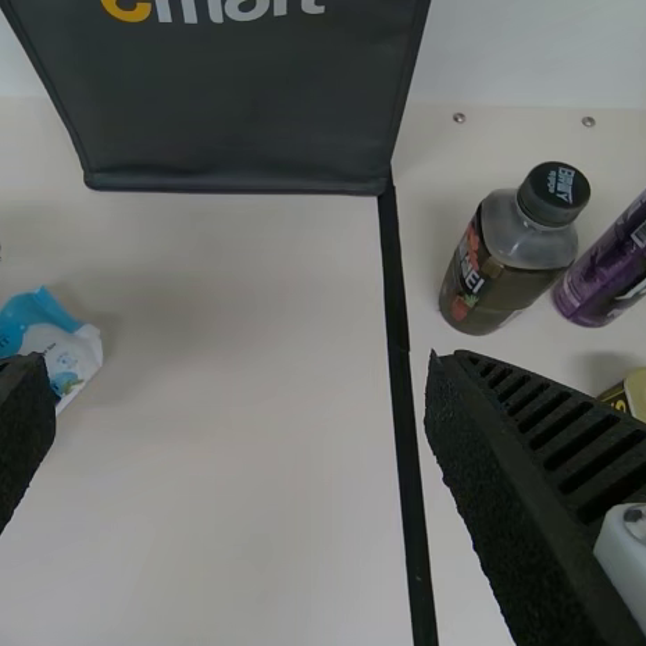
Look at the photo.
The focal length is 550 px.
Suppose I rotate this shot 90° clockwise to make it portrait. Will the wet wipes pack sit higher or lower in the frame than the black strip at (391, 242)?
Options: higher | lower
higher
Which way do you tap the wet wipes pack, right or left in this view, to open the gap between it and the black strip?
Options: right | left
left
